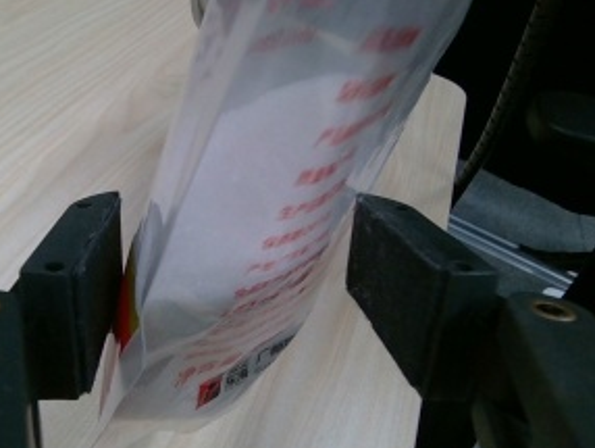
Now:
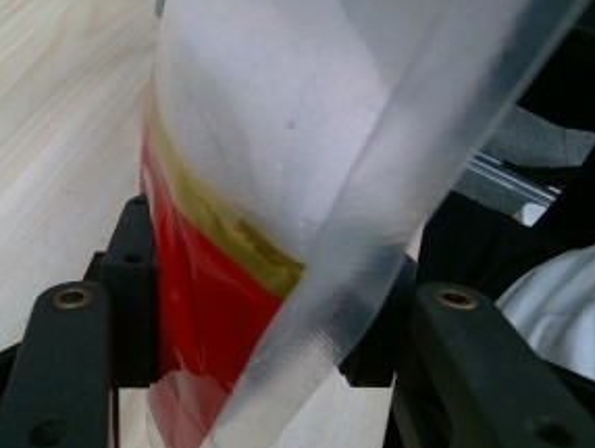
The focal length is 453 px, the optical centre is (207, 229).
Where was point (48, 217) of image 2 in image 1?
hidden
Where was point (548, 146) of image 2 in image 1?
[563, 231]
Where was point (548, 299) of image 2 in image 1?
hidden
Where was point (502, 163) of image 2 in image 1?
[518, 246]
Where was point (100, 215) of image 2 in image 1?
hidden
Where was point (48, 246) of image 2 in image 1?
hidden
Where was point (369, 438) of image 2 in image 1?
out of view
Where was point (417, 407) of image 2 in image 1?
on the gripper
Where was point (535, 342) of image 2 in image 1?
hidden
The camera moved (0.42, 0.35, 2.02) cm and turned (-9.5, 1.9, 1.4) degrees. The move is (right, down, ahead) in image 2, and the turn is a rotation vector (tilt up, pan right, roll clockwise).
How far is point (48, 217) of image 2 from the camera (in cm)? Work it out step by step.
In image 1: hidden, so can't triangulate
Depth by eye ≈ 22.4 cm
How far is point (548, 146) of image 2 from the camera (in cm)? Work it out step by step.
In image 1: (563, 231)
Lens distortion: small
Corrected for the turn = (563, 231) rotated by (9.5, -1.9, -1.4) degrees = (543, 148)
Parallax in x = 543 − 548 = -5 px, too small to triangulate
Depth by eye ≈ 134.4 cm
